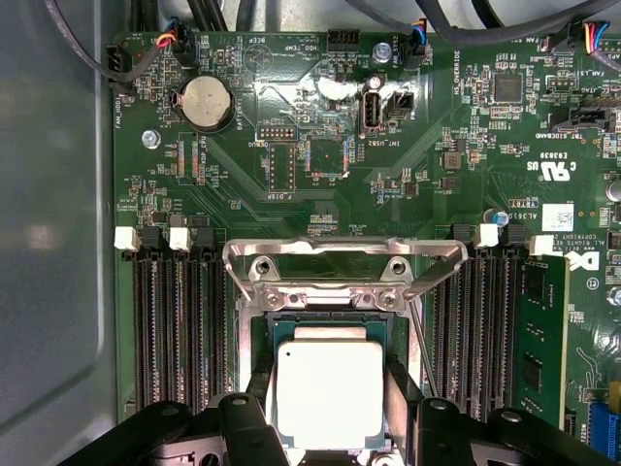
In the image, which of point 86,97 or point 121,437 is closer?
point 121,437

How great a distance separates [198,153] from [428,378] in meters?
0.134

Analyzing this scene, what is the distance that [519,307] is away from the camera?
6.07 inches

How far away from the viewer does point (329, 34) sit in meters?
0.151

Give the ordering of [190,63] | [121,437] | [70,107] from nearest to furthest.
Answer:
[121,437]
[70,107]
[190,63]

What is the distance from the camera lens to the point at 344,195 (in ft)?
0.522

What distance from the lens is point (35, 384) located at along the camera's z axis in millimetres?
118

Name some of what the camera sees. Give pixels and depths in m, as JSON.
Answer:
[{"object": "open socket", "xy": [330, 291], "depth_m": 0.153}, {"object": "cpu", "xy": [330, 393], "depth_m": 0.150}]

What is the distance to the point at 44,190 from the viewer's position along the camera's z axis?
12.1cm

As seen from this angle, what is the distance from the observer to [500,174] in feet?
0.519

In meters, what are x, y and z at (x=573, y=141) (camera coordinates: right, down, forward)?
(0.110, -0.041, 0.157)

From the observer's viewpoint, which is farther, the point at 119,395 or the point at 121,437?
the point at 119,395

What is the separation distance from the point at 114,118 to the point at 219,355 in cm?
10.7

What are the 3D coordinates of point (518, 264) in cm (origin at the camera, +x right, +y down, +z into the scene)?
(8.5, 1.0, 15.4)

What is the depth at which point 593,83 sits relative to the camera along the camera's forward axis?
156 millimetres

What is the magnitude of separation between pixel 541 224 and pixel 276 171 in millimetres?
113

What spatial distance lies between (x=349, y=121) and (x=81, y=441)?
16.2 centimetres

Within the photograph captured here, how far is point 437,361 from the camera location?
160 millimetres
